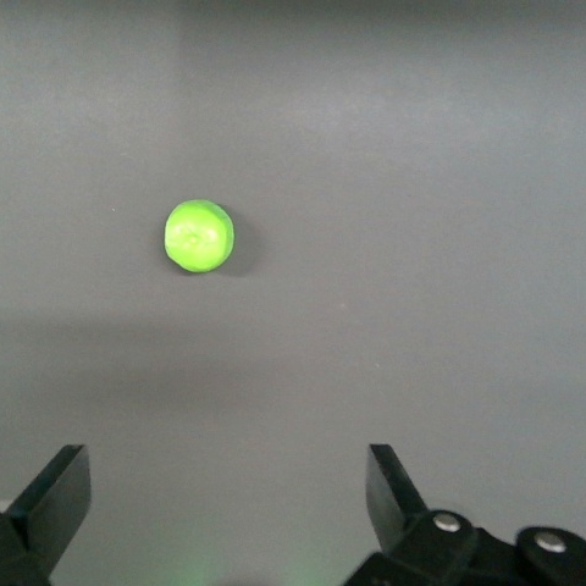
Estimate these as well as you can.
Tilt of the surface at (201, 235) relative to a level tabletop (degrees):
12
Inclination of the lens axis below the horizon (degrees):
77
